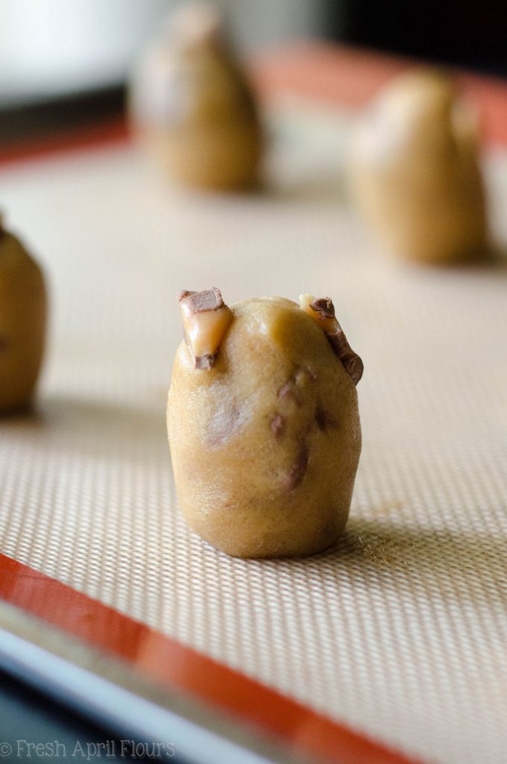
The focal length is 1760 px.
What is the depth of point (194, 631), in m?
0.311
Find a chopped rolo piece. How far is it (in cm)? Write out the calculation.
Location: (333, 332)
Endpoints: (309, 294), (360, 377)
Apparent size = sqrt((360 - 309)^2 + (377 - 294)^2) = 97 px
Physical size: about 1.8 cm
Distance = focal length * physical size / apparent size = 1760 * 1.8 / 97 = 32.7 cm
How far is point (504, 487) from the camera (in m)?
0.374
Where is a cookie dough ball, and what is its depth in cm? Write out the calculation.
Location: (263, 424)
Endpoints: (254, 300), (273, 554)
Apparent size = sqrt((273 - 254)^2 + (554 - 300)^2) = 255 px
Physical size: about 4.7 cm
Distance = focal length * physical size / apparent size = 1760 * 4.7 / 255 = 32.4 cm
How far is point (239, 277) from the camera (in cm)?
51.5
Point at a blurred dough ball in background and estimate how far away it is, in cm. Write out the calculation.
Location: (421, 170)
Endpoints: (405, 74), (437, 262)
Apparent size = sqrt((437 - 405)^2 + (262 - 74)^2) = 191 px
Physical size: about 5.6 cm
Distance = focal length * physical size / apparent size = 1760 * 5.6 / 191 = 51.6 cm
